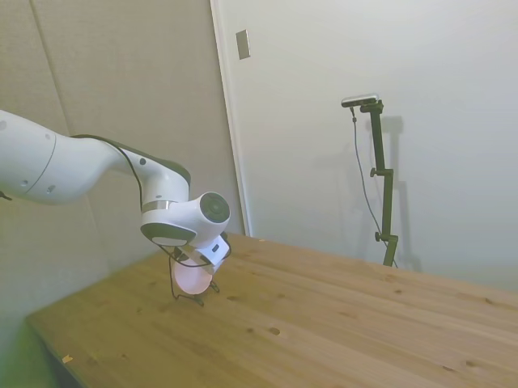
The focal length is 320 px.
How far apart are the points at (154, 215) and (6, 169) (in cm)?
25.4
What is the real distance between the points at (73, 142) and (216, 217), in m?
0.28
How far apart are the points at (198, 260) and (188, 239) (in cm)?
17.4
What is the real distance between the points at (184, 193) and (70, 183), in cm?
24.1
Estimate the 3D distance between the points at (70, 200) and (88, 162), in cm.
6.4
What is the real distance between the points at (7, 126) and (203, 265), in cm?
51.6
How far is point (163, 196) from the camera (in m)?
0.64
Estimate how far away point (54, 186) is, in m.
0.46
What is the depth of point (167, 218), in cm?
62.2
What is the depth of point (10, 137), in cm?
40.9
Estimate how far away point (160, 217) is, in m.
0.62
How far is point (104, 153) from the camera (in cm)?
54.2
